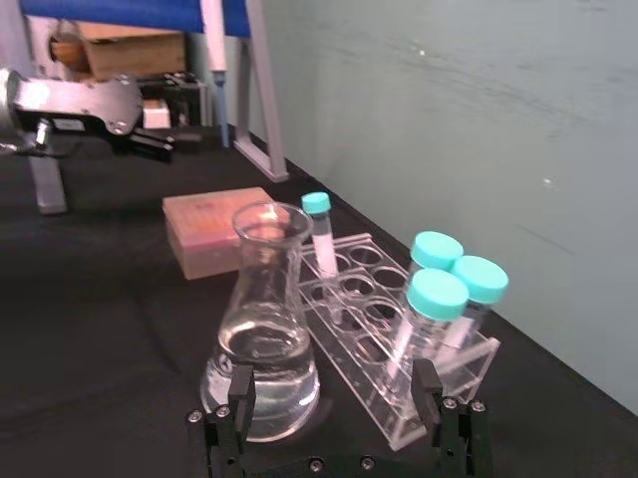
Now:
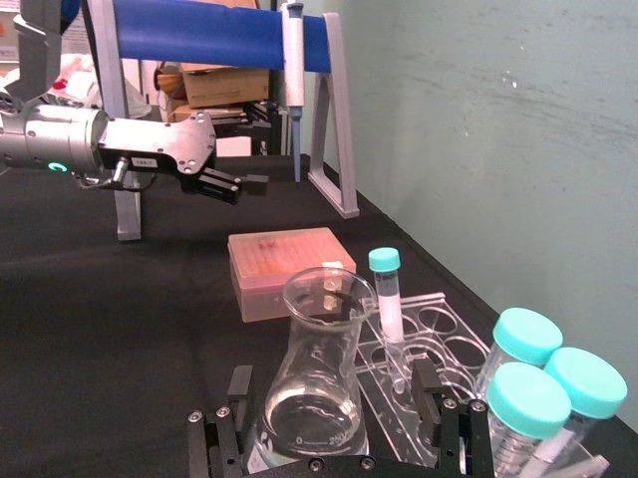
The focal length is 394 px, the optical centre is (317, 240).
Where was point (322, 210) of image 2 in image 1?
[252, 175]
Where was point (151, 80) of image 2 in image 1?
[44, 50]
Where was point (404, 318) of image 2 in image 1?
[337, 256]
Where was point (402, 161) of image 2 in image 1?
[324, 130]
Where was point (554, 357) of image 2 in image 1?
[457, 263]
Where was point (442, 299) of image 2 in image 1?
[368, 238]
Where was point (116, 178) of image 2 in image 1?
[40, 140]
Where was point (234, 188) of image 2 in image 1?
[168, 147]
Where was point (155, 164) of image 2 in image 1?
[80, 127]
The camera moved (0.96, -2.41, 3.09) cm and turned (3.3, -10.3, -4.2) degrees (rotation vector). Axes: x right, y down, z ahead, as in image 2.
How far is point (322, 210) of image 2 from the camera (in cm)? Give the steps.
Match in image 1: (252, 175)
Lens distortion: small
Without the rotation = (252, 175) rotated by (-3.3, 10.3, 4.2) degrees = (328, 197)
Parallax in y = 197 - 210 = -13 px
Pixels from centre = 197 - 240 = -43 px
Depth = (focal length × move down - pixels from centre × move ahead) / parallax = (394 × (-2.41) - (-43) × 3.09) / (-13) = (-949.54 - (-132.87)) / (-13) = -816.67 / (-13) = 62.8 cm
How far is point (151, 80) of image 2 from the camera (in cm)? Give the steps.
Match in image 1: (44, 50)
Lens distortion: small
Without the rotation = (44, 50) rotated by (-3.3, 10.3, 4.2) degrees = (155, 79)
Parallax in x = 155 - 151 = 4 px, too small to triangulate
Estimated depth ≈ 233.0 cm
